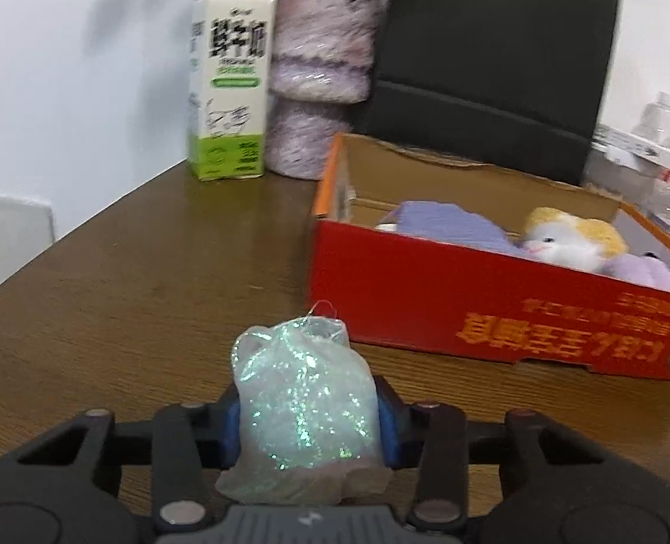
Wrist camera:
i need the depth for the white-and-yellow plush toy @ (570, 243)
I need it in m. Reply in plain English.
The scene depth at the white-and-yellow plush toy @ (570, 243) is 0.287 meters.
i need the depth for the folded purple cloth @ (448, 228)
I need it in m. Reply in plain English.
The scene depth at the folded purple cloth @ (448, 228) is 0.323 meters.
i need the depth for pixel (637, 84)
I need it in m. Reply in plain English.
The scene depth at pixel (637, 84) is 0.472 meters.
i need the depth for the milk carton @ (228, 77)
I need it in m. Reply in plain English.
The scene depth at the milk carton @ (228, 77) is 0.407 meters.
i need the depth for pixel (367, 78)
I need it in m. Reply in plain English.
The scene depth at pixel (367, 78) is 0.453 meters.
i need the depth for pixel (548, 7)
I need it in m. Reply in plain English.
The scene depth at pixel (548, 7) is 0.363 meters.
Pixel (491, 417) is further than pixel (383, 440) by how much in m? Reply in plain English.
Pixel (491, 417) is farther from the camera than pixel (383, 440) by 0.095 meters.
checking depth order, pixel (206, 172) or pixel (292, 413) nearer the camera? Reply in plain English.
Looking at pixel (206, 172) and pixel (292, 413), what sits nearer the lens is pixel (292, 413).
